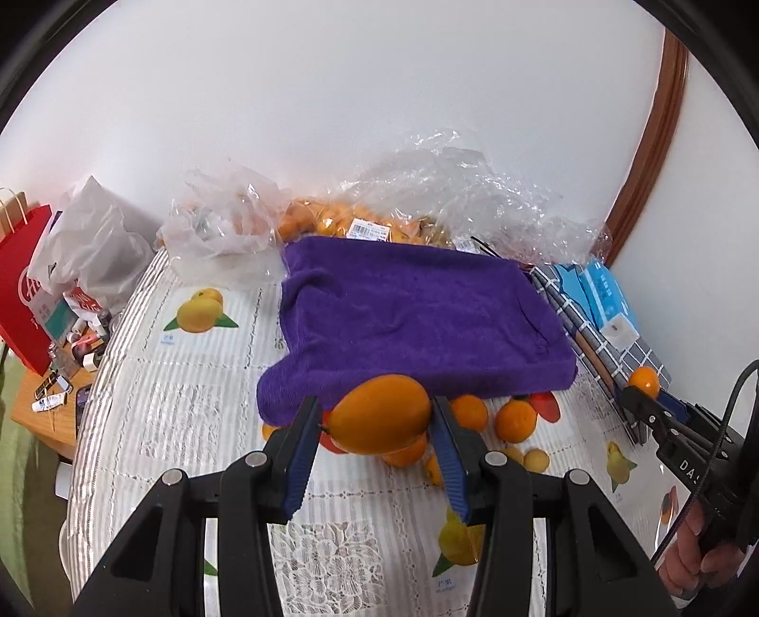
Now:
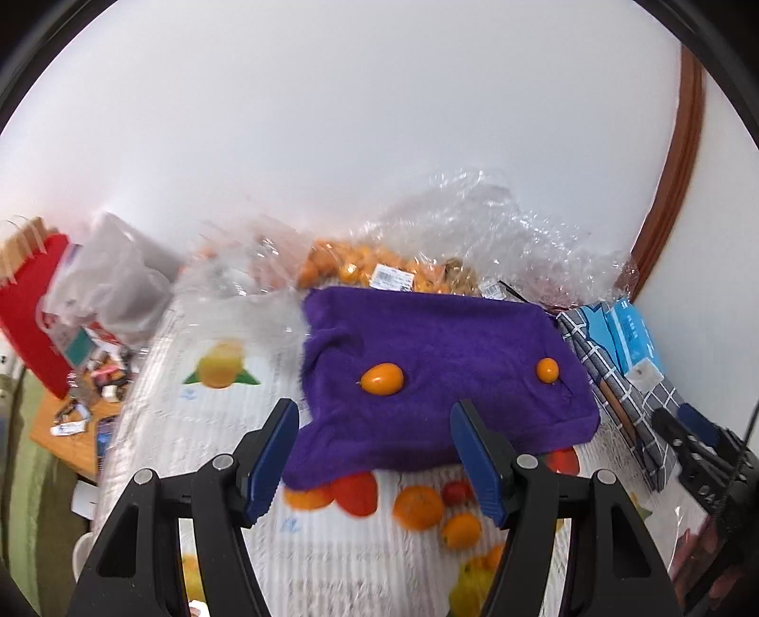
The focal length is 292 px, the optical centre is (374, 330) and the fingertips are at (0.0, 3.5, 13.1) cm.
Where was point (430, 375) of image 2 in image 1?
[407, 317]
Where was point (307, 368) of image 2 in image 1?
[286, 306]
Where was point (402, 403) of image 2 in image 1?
[380, 341]
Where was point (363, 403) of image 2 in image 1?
[341, 338]
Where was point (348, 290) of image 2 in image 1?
[326, 239]
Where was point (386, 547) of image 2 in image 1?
[370, 484]
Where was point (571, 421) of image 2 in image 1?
[549, 363]
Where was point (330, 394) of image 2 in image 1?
[308, 326]
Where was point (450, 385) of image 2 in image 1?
[427, 326]
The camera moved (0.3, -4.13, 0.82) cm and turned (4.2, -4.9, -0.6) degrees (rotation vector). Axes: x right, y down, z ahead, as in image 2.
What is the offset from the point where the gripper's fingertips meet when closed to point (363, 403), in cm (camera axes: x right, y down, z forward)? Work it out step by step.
In image 1: (341, 338)
Lens distortion: small
Without the rotation = (341, 338) rotated by (-4.2, 4.9, 0.6) degrees = (366, 359)
Shift in y = 359 - 403 = -44 px
Pixels from centre = 359 - 330 = 29 px
Depth = (focal length · move down - pixels from centre · move ahead) / shift = (292 · (-4.13) - 29 · 0.82) / (-44) = (-1205.96 - 23.78) / (-44) = -1229.74 / (-44) = 27.9 cm
Right of the camera ≈ -1.1 cm
Down from the camera ≈ 7.2 cm
Offset = (right, down, depth) - fingertips = (-1.1, 7.2, 27.9) - (0.0, 3.5, 13.1) = (-1.1, 3.7, 14.8) cm
Between the fingers? no
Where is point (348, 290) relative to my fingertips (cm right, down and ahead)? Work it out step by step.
In image 1: (326, 239)
Lens distortion: too large to triangulate
Estimated depth ≈ 36.1 cm
Right of the camera = (x - centre x) · depth / focal length = (348 - 374) · 36.1 / 292 = -3.2 cm
Down from the camera = (y - centre y) · depth / focal length = (290 - 330) · 36.1 / 292 = -4.9 cm
Offset = (right, down, depth) - fingertips = (-3.2, -4.9, 36.1) - (0.0, 3.5, 13.1) = (-3.2, -8.4, 23.0) cm
Between the fingers? no
